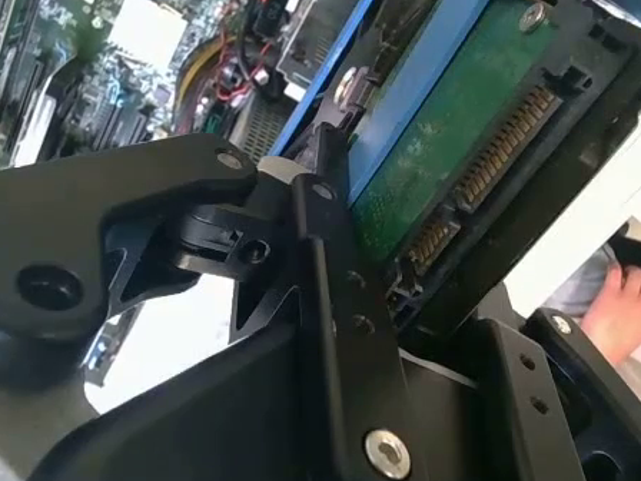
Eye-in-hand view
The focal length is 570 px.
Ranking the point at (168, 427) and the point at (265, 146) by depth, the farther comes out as the point at (265, 146).
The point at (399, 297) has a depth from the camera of 4.5 inches.
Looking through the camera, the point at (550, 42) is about 3.5 inches away.
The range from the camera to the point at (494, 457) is 3.4 inches.
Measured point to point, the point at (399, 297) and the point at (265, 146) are 9.9 inches apart.
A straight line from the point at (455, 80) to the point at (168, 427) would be 3.3 inches long.
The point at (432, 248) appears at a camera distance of 4.3 inches.
